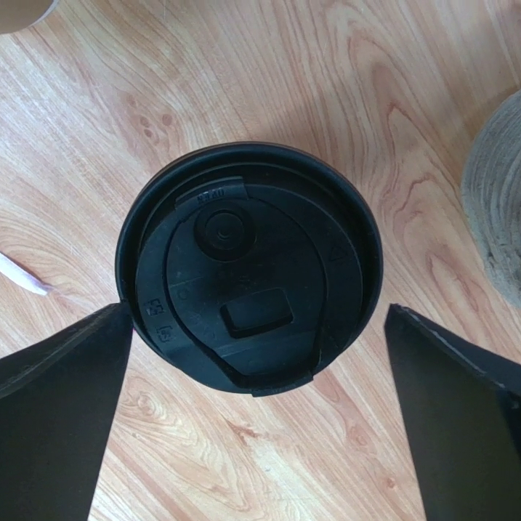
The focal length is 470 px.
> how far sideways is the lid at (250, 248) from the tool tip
Left by 0.2 centimetres
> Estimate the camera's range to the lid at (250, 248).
14.1 centimetres
